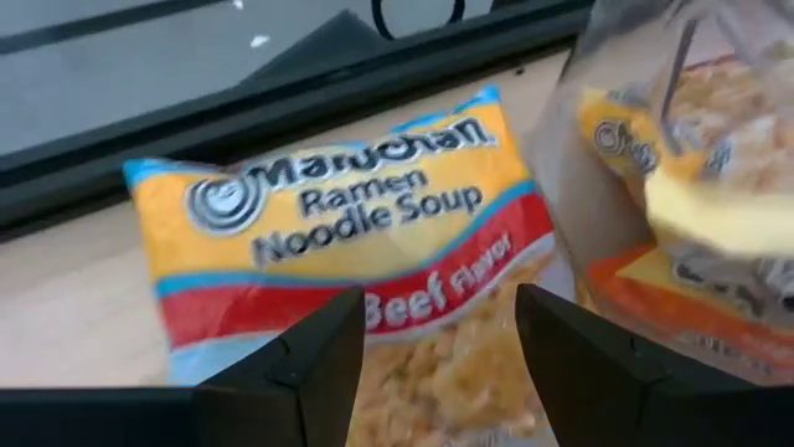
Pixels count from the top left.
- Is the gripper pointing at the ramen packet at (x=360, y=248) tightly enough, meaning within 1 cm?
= No.
